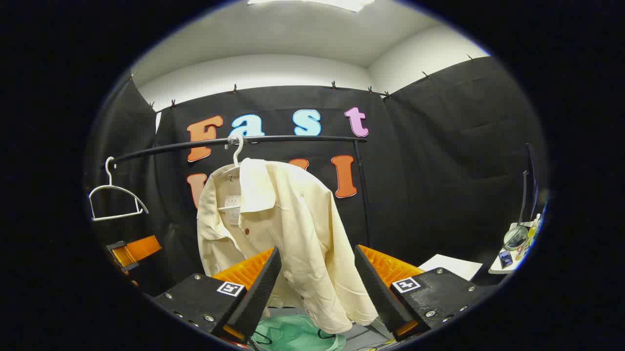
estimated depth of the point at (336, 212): 27.3 cm
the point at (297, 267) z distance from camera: 26.6 cm
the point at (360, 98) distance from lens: 115.8 cm
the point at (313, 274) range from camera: 24.1 cm
